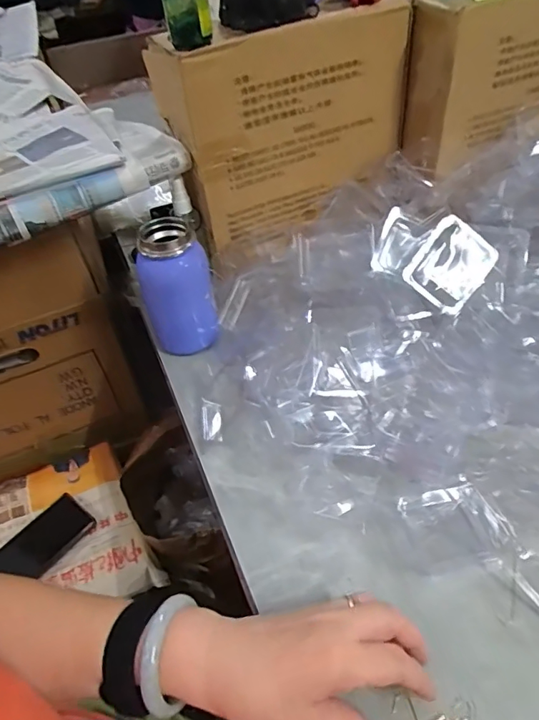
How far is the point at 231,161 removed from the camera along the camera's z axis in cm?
57.6

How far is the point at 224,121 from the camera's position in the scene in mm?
538

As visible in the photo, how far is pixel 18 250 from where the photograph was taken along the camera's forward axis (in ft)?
1.992

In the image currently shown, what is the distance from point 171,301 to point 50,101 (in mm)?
568

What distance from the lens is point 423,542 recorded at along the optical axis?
39.6cm

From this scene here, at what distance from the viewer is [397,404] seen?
1.565 feet

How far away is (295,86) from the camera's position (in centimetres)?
55.4

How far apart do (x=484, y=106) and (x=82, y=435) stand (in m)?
0.788

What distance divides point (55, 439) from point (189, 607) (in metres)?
0.594

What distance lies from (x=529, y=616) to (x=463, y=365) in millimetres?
227

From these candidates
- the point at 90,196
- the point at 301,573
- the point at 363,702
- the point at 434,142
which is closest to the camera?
the point at 363,702

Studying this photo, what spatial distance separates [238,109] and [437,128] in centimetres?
24.6

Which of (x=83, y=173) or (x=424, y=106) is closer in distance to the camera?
(x=83, y=173)

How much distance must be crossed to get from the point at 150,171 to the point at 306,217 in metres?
0.218

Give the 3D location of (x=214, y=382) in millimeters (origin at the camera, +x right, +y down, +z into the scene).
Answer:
(-59, 24, 518)

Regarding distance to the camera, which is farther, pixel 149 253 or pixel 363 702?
pixel 149 253

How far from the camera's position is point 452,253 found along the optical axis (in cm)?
54.0

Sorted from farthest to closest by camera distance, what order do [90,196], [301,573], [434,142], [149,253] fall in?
[434,142]
[90,196]
[149,253]
[301,573]

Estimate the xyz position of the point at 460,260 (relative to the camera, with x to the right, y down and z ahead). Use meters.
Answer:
(0.211, -0.109, 0.541)

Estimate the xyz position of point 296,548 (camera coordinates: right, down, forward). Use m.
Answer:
(0.022, 0.155, 0.403)

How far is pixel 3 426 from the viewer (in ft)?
2.539

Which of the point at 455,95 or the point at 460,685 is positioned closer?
the point at 460,685

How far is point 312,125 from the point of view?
59.8cm
